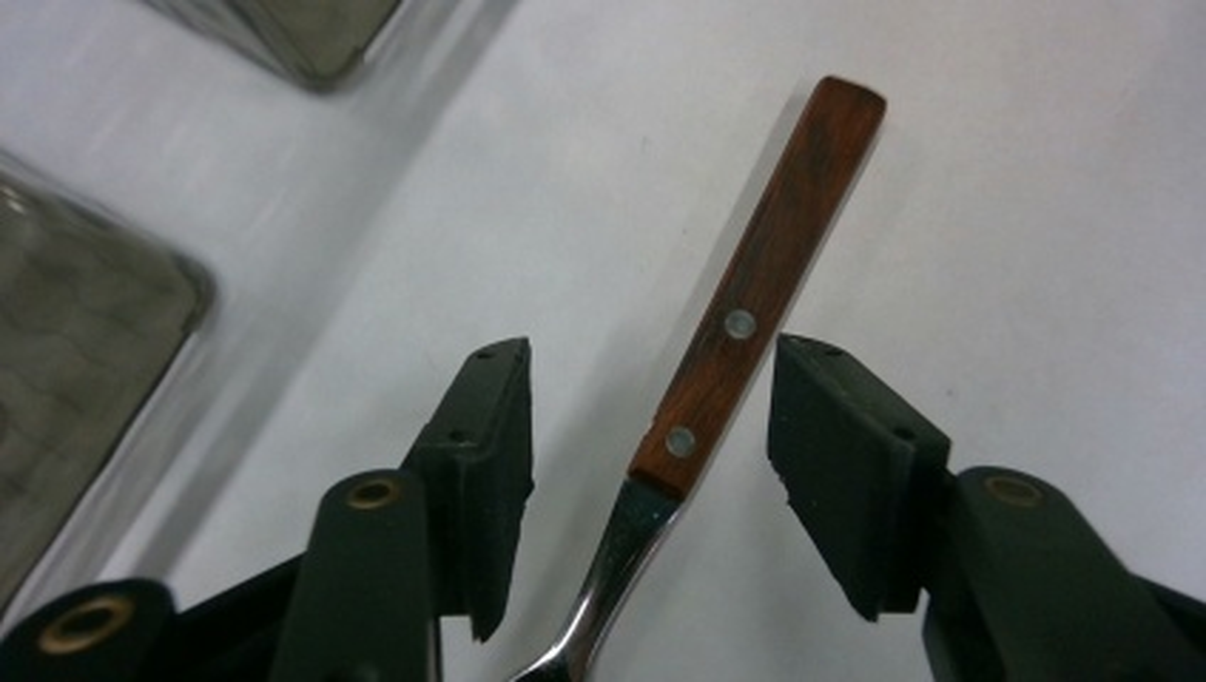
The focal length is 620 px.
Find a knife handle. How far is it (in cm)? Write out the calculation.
Position in the image: (831, 140)
Edge pixels: (657, 488), (858, 86)
Span in pixels = √((858 - 657)² + (488 - 86)²) = 449 px
Actual span ≈ 9.6 cm
Distance = focal length × actual span / span in pixels = 620 × 9.6 / 449 = 13.3 cm
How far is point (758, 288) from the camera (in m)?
0.126
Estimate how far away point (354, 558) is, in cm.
5.7
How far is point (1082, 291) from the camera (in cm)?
13.4
